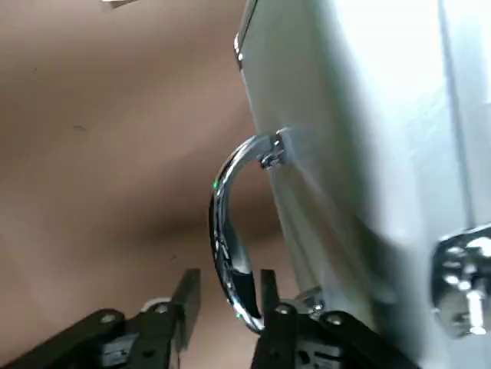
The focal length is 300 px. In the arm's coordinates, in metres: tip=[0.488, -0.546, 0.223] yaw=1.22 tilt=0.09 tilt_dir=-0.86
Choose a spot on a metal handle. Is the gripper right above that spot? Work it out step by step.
Metal handle: at (265, 147)
Where the gripper would land: (231, 285)
Offset right in the picture ~ 0.017 m
Offset up in the picture ~ 0.069 m
Picture right, in the arm's axes = (cos(yaw), sin(yaw)) = (cos(1.22), sin(1.22)) = (0.344, 0.939)
Picture up, in the arm's axes = (-sin(yaw), cos(yaw)) = (-0.939, 0.344)
Move = offset right * picture right + offset up * picture up = 0.017 * (0.344, 0.939) + 0.069 * (-0.939, 0.344) = (-0.059, 0.040) m
Target = tip + move = (0.488, -0.546) + (-0.059, 0.040) = (0.429, -0.506) m
Length of the move = sqrt((-0.059)**2 + 0.040**2) = 0.071 m
Lined up (within 0.02 m)? 0.071 >= 0.02, so no
